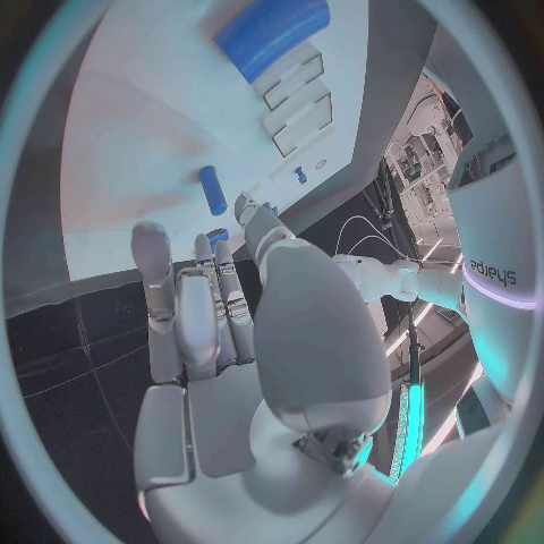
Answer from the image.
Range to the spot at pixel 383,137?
23.8cm
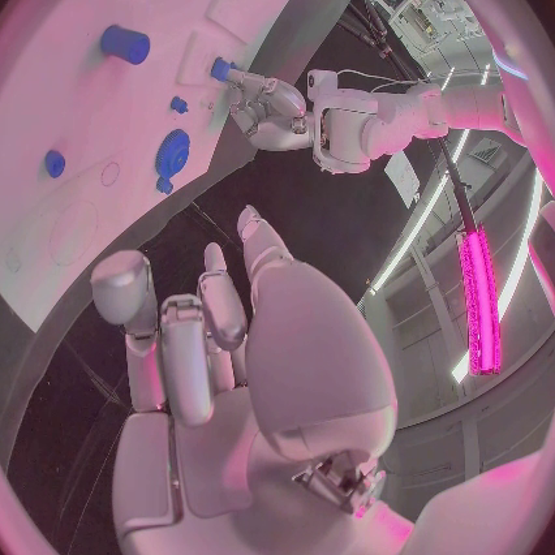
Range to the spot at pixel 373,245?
108.2cm
